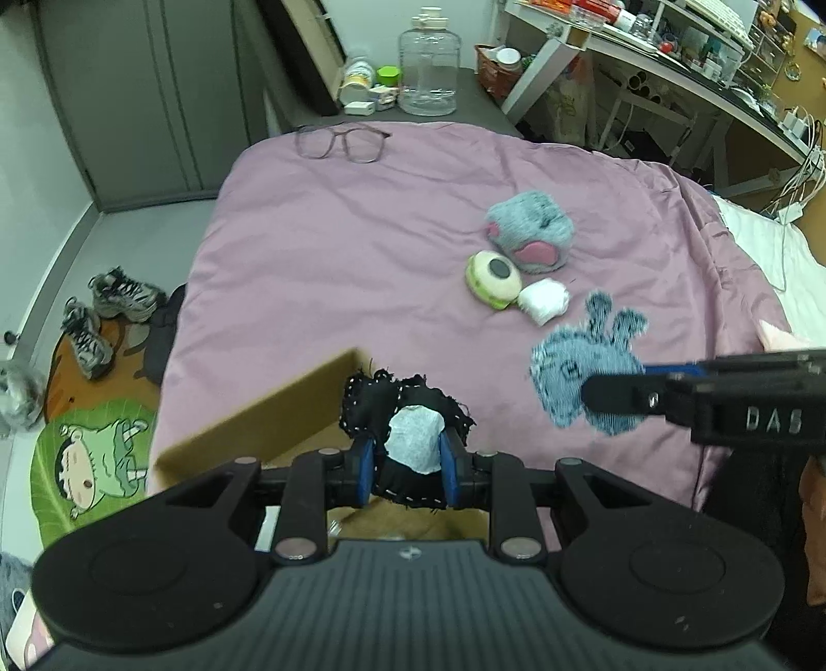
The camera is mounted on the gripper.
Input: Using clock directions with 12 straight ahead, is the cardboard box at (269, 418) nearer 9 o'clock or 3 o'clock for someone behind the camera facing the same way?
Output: 9 o'clock
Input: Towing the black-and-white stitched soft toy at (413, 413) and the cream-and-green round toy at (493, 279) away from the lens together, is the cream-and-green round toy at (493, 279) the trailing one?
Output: no
